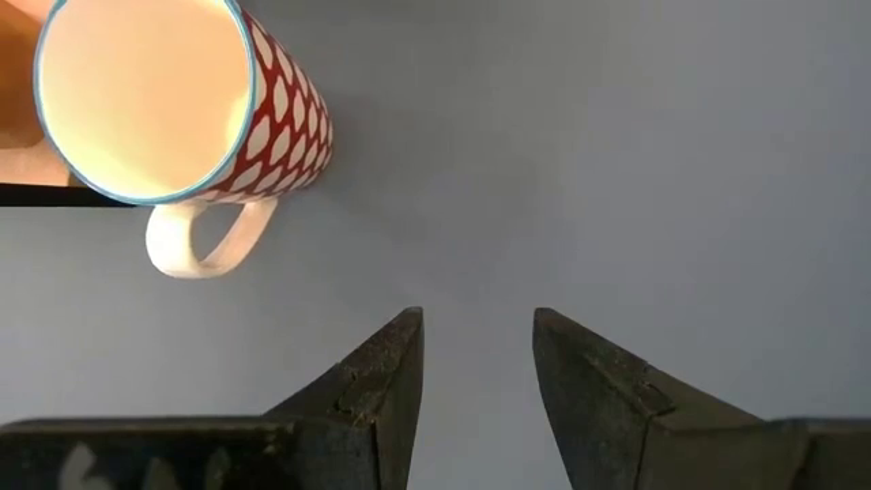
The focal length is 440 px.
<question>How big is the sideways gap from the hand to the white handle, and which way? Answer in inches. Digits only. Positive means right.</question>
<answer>-4.3</answer>
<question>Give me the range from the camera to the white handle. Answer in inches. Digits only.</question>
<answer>6.3</answer>
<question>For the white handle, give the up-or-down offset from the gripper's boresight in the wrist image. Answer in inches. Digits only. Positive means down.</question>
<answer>-0.2</answer>
